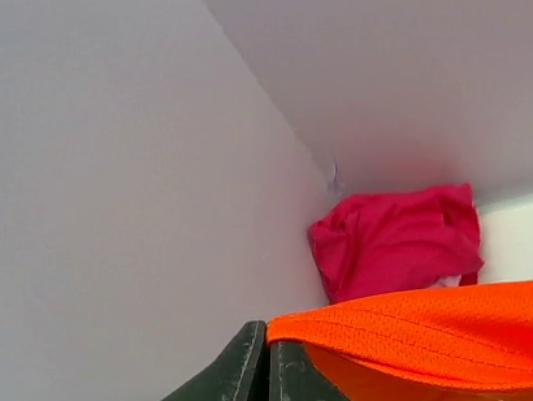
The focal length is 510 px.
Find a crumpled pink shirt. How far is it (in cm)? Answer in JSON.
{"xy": [394, 242], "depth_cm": 72.6}
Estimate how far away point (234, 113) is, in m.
0.616
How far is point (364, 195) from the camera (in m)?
0.797
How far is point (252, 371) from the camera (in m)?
0.104
